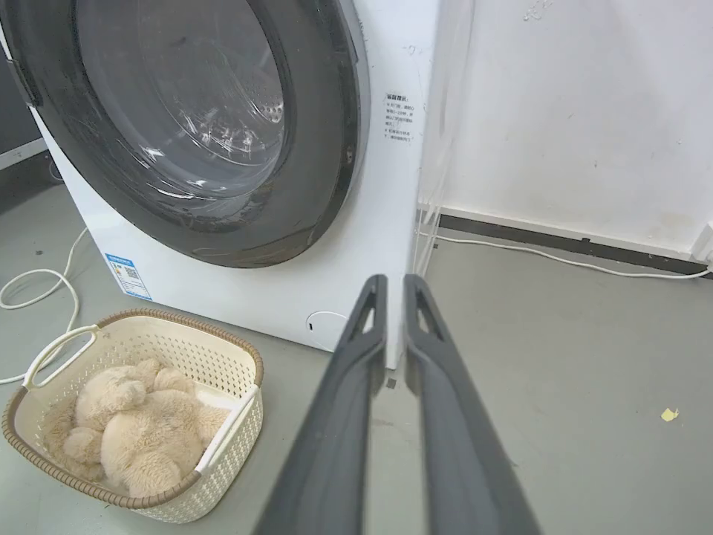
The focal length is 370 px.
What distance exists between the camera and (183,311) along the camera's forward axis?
31.04 inches

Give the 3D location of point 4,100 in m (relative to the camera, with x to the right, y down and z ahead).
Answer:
(-0.987, -0.468, 1.041)

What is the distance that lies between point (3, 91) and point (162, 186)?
94.0cm

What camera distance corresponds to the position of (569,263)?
0.908m

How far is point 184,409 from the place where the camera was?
1.739ft

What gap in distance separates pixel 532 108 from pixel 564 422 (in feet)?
2.115

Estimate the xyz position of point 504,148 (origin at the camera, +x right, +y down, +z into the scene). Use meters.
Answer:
(0.354, -0.285, 0.843)

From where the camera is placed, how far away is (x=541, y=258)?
930 mm

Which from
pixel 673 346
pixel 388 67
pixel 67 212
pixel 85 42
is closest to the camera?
pixel 388 67

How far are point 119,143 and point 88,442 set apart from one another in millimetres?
410

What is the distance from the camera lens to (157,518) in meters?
0.458

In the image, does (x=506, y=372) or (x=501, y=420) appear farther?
(x=506, y=372)

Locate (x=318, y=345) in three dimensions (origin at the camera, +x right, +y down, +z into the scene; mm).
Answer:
(-69, 141, 675)

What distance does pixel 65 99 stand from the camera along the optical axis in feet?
1.626

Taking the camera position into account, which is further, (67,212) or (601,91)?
(67,212)

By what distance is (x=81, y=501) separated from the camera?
1.717 ft

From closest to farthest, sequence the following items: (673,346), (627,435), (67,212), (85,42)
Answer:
1. (85,42)
2. (627,435)
3. (673,346)
4. (67,212)

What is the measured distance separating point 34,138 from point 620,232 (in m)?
1.691

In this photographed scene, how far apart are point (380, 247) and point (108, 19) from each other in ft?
1.453

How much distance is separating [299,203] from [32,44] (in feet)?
1.290

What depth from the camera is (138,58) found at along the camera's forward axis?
484 millimetres

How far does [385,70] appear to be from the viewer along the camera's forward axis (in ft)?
1.157

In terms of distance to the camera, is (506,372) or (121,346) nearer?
(121,346)
